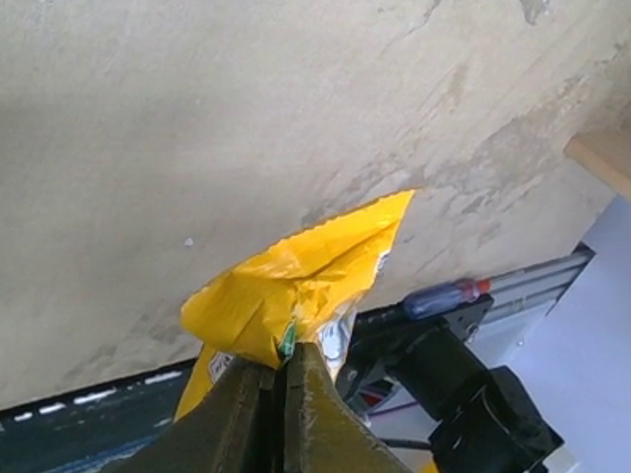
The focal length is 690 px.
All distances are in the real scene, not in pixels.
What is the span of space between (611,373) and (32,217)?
0.70 metres

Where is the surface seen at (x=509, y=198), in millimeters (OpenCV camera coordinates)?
(152, -30, 537)

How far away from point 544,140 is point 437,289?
145 millimetres

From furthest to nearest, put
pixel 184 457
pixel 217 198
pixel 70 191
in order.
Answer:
pixel 217 198
pixel 70 191
pixel 184 457

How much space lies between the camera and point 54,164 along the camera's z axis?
253mm

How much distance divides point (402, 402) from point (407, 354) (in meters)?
0.13

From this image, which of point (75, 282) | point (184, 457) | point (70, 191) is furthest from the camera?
point (75, 282)

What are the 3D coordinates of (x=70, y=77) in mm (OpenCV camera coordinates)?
(-83, -54, 232)

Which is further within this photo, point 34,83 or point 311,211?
point 311,211

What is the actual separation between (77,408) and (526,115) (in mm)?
333

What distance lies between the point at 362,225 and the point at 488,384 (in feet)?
1.38

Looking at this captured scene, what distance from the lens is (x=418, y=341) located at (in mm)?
566

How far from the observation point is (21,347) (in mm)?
308

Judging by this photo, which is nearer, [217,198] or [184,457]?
[184,457]

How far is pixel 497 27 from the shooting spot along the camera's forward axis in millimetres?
368

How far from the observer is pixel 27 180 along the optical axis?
250mm

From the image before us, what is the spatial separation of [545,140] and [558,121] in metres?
0.02

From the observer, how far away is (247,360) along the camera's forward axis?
125 mm

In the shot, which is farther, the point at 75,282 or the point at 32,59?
the point at 75,282

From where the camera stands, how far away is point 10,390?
32.4 cm

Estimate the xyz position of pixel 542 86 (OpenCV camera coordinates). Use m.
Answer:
(0.148, -0.098, 0.445)

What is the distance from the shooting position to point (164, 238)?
31.9 centimetres

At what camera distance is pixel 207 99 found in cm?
27.7
